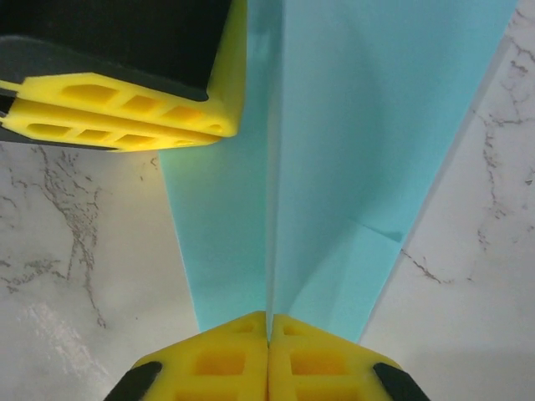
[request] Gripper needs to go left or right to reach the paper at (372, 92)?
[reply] right
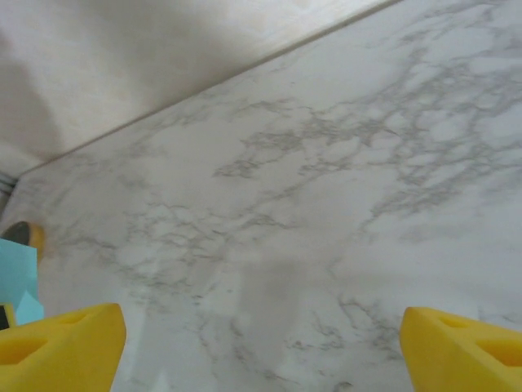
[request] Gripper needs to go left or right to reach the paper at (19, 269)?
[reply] left
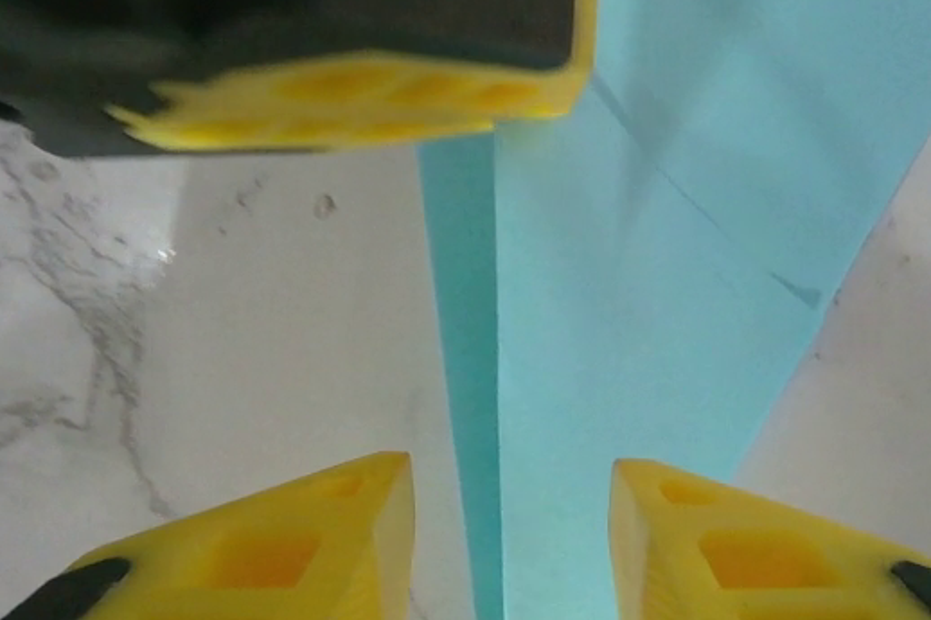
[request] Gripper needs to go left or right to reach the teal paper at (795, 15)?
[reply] right
